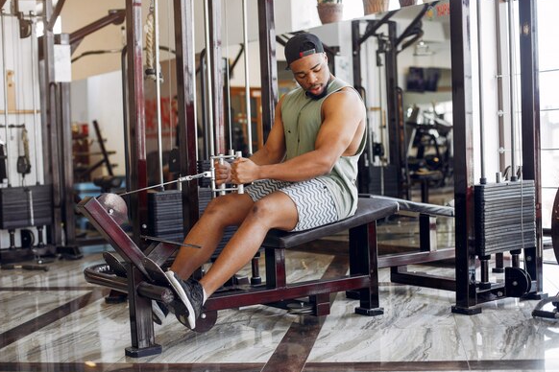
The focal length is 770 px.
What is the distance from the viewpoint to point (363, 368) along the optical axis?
2646 mm

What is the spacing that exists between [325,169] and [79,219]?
236 inches

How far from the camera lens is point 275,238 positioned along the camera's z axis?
10.3ft

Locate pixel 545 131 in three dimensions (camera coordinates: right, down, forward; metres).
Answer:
(1.97, -0.40, 5.70)

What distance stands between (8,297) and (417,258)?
7.59ft

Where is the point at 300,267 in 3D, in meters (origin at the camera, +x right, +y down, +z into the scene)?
(0.14, 0.54, 5.10)

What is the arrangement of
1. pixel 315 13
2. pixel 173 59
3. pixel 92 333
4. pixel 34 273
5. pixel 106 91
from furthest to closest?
1. pixel 106 91
2. pixel 173 59
3. pixel 315 13
4. pixel 34 273
5. pixel 92 333

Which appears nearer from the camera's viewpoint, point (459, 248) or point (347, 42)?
point (459, 248)

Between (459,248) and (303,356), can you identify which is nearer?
(303,356)

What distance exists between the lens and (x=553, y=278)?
14.2ft

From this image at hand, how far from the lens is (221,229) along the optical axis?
3239 millimetres

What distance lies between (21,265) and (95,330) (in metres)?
2.33

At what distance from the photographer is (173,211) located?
3.79 meters

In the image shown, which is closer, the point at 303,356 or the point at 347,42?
the point at 303,356

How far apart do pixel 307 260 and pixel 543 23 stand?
2.44 m

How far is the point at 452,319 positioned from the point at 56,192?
12.0 ft

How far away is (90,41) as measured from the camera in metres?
9.58

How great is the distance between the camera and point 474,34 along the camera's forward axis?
18.2 ft

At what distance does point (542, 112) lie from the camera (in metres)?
5.69

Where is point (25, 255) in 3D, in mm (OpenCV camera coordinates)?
(-1927, 528, 5826)

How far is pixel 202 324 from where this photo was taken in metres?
3.04

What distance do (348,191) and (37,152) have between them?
3772 mm

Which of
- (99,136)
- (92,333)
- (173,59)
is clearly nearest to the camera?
(92,333)
